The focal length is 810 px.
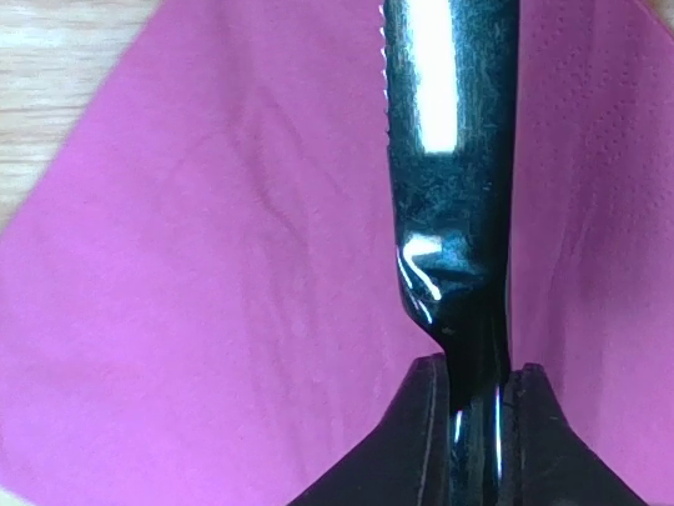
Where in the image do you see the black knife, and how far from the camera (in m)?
(449,83), 0.116 m

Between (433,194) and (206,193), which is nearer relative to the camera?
(433,194)

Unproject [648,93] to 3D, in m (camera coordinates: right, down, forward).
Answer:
(0.055, -0.028, 0.136)

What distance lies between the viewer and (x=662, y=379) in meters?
0.163

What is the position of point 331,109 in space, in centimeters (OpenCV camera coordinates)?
(0.0, -2.7, 15.4)

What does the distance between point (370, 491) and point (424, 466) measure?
0.010m

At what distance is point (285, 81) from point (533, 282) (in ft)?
0.204

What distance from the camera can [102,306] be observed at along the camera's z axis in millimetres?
191

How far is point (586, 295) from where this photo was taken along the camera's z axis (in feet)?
0.520

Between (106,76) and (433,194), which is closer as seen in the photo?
(433,194)

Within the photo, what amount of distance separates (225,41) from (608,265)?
8.4cm

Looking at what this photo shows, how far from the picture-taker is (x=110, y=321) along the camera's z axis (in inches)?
7.59

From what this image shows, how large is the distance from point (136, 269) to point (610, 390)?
10.7 centimetres

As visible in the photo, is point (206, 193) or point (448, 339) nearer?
point (448, 339)

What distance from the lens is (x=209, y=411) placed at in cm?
19.9

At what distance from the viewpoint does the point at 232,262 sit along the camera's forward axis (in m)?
0.177

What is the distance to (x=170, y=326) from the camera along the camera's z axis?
0.621 feet

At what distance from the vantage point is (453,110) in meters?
0.117
